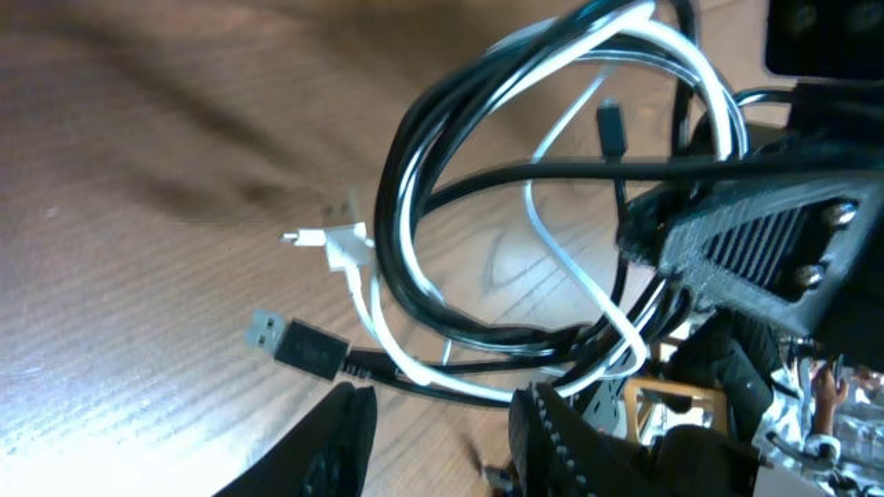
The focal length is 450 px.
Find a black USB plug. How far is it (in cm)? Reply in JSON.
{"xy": [299, 343], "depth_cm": 14.1}
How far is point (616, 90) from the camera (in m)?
0.584
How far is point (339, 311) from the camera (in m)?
0.268
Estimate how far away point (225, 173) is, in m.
0.219
